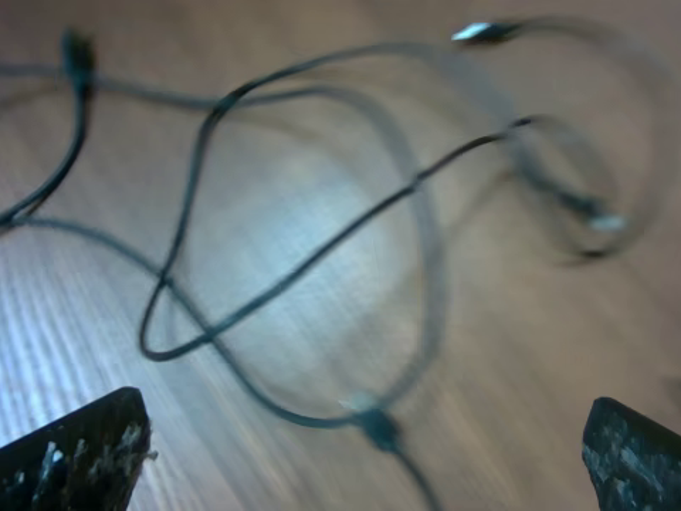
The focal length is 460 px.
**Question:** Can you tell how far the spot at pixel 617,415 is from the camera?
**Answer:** about 0.082 meters

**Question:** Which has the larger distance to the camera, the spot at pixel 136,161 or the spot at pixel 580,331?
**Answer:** the spot at pixel 136,161

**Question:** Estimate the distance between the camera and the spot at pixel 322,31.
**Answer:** about 0.301 meters

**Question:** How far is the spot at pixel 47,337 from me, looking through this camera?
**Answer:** about 0.249 meters

